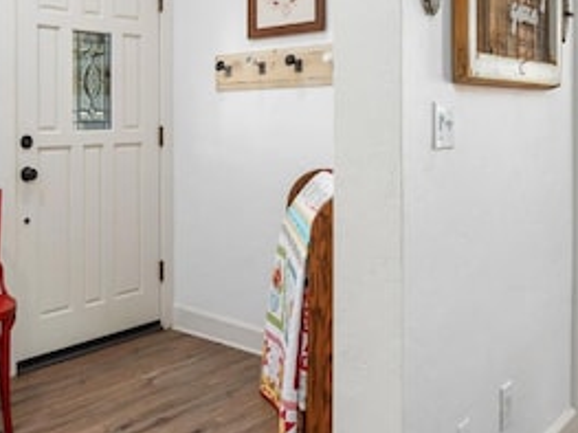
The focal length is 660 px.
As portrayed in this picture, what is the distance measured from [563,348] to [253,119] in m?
1.62

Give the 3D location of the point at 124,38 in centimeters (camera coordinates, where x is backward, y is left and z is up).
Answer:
(-336, 88, 95)

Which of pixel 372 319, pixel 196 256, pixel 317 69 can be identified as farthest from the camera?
pixel 196 256

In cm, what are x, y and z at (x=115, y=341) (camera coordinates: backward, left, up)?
(-353, 94, -67)

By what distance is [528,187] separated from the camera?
7.54 feet

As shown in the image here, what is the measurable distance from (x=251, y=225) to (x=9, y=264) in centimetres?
122

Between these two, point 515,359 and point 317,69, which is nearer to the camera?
point 515,359

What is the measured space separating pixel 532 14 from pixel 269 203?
5.15 feet

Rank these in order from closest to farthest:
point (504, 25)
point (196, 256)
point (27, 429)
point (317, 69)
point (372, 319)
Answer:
point (372, 319), point (504, 25), point (27, 429), point (317, 69), point (196, 256)

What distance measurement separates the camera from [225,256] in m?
3.57

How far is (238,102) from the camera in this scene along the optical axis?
3.42 m

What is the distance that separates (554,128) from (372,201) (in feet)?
3.83

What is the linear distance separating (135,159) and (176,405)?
1.34 metres

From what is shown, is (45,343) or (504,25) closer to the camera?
(504,25)

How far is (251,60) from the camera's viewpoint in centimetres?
331

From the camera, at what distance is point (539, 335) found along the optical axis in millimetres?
2457

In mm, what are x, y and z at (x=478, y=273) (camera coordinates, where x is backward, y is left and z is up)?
(-1992, -497, -144)

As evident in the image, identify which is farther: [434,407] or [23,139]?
[23,139]

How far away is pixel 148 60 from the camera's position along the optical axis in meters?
3.51

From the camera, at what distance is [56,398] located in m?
2.82

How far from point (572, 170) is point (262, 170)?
1348mm

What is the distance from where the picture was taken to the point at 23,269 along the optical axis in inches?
120

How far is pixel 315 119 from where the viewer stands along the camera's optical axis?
125 inches
